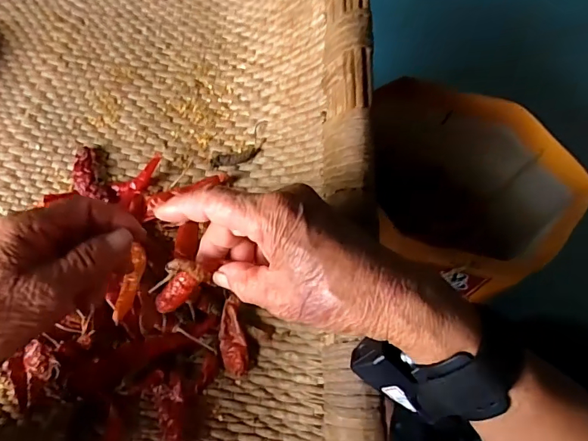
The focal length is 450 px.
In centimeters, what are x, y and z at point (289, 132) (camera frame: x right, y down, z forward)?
(-0.4, -7.9, 40.2)

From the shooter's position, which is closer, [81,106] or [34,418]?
[34,418]

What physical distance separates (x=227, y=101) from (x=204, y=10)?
0.442 ft

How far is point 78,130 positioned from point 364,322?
32.9 cm

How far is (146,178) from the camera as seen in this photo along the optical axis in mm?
387

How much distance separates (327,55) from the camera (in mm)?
379

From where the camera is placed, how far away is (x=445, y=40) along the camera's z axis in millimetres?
1300

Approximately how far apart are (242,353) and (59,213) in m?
0.16

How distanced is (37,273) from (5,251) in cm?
1.9

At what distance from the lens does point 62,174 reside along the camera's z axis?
39.1 centimetres

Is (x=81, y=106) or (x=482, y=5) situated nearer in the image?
(x=81, y=106)

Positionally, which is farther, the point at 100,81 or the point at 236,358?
the point at 100,81

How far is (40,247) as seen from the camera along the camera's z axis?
0.24m

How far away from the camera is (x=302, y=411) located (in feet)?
1.02

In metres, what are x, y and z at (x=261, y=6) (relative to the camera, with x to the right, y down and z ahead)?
(-0.035, -0.231, 0.480)

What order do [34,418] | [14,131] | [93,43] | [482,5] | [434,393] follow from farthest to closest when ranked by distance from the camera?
[482,5] → [93,43] → [14,131] → [34,418] → [434,393]

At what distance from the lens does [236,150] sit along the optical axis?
42.0 cm

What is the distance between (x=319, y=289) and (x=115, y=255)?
127mm

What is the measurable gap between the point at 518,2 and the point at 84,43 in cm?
114.3

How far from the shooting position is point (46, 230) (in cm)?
24.9

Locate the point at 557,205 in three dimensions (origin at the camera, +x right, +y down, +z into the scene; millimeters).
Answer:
(345, -19, 583)

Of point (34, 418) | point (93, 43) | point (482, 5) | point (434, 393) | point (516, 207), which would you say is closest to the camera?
point (434, 393)

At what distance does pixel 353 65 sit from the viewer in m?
0.35
